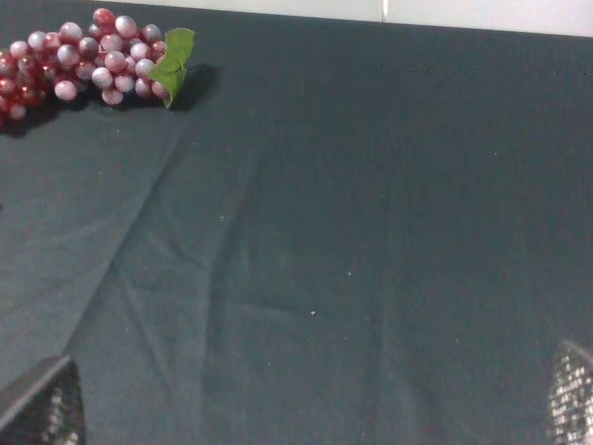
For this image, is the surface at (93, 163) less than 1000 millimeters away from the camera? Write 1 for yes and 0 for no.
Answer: 1
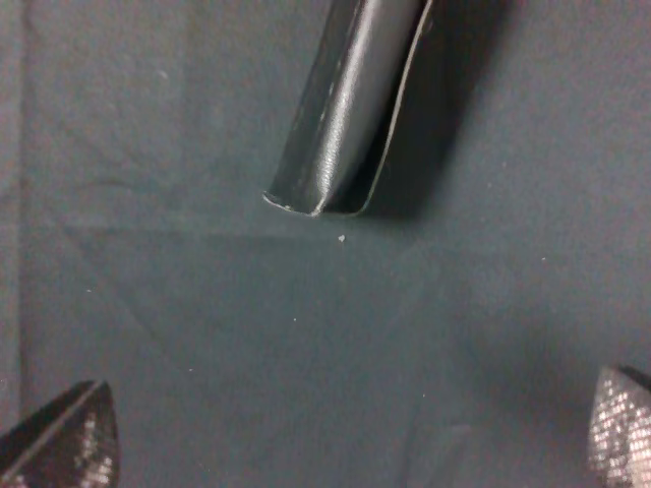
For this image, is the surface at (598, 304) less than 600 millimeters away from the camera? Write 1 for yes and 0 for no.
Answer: 1
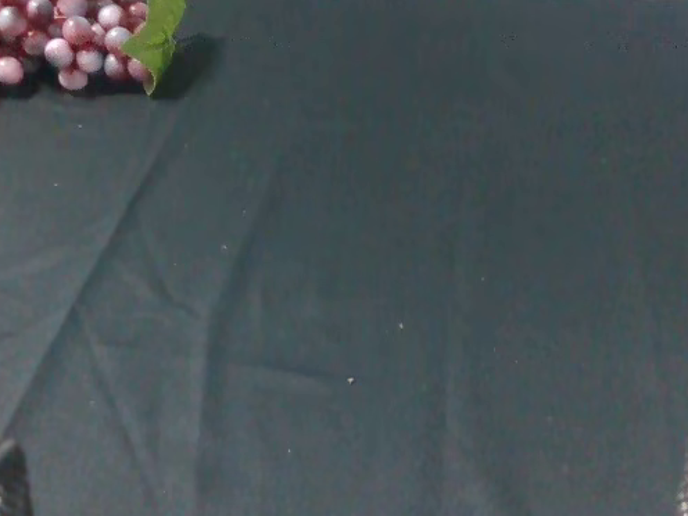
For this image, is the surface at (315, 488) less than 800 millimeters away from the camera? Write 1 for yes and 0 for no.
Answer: 1
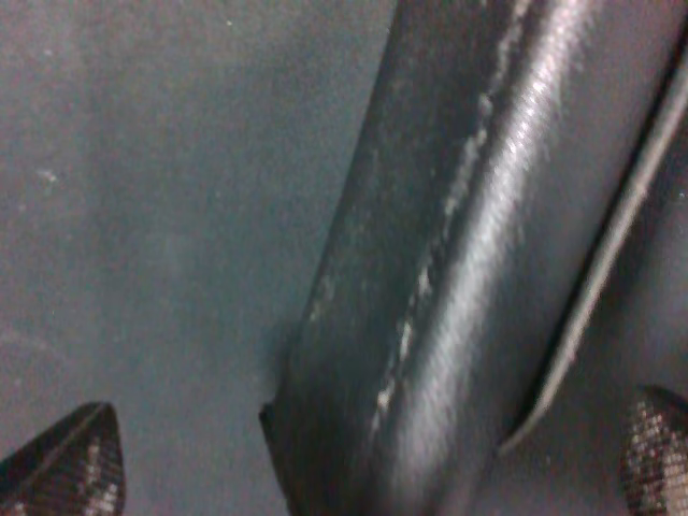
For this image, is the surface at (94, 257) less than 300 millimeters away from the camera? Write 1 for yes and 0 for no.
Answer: 1
